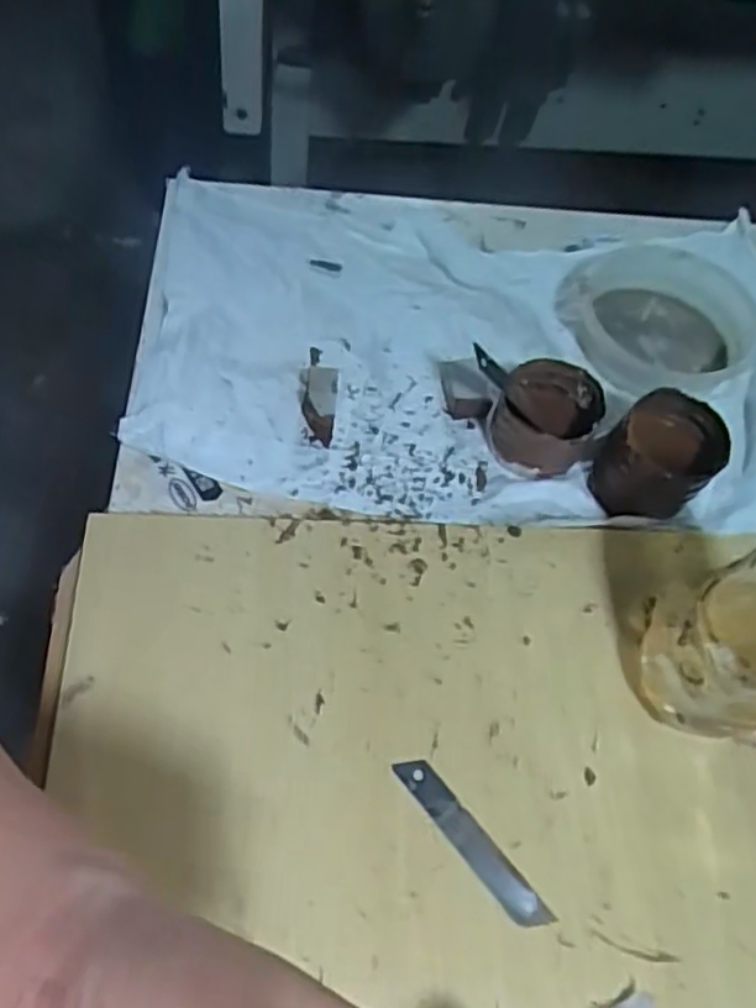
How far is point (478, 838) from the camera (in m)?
0.406
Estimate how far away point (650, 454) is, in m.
0.475
